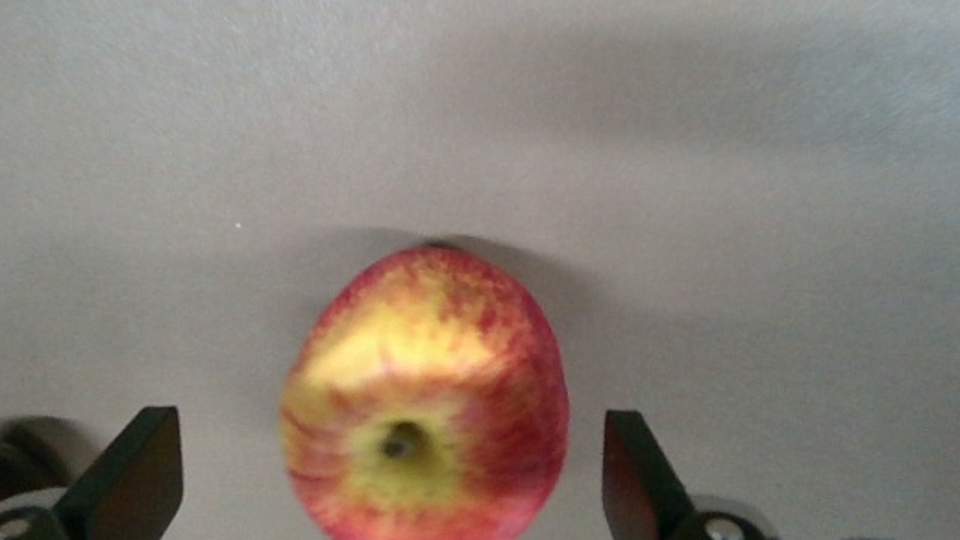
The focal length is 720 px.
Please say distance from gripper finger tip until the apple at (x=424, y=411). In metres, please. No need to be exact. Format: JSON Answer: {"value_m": 0.02}
